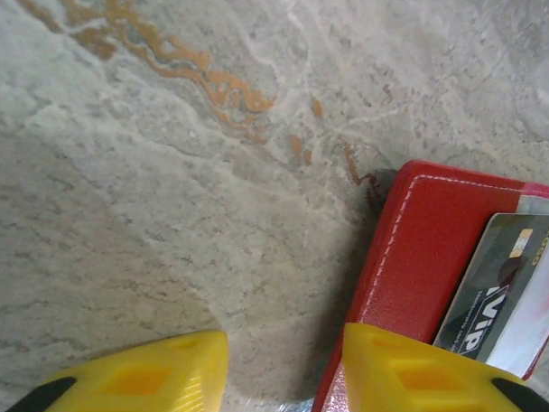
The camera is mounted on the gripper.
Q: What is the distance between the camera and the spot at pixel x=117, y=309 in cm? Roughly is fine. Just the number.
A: 7
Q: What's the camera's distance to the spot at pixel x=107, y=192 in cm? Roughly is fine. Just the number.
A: 6
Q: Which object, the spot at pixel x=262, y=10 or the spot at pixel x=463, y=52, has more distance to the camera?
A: spot at pixel x=463, y=52
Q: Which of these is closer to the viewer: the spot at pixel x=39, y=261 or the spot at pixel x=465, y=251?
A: spot at pixel x=39, y=261
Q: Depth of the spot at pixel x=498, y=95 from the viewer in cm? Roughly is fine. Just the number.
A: 10
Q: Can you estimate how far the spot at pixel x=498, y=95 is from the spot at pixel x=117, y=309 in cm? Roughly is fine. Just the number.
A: 11
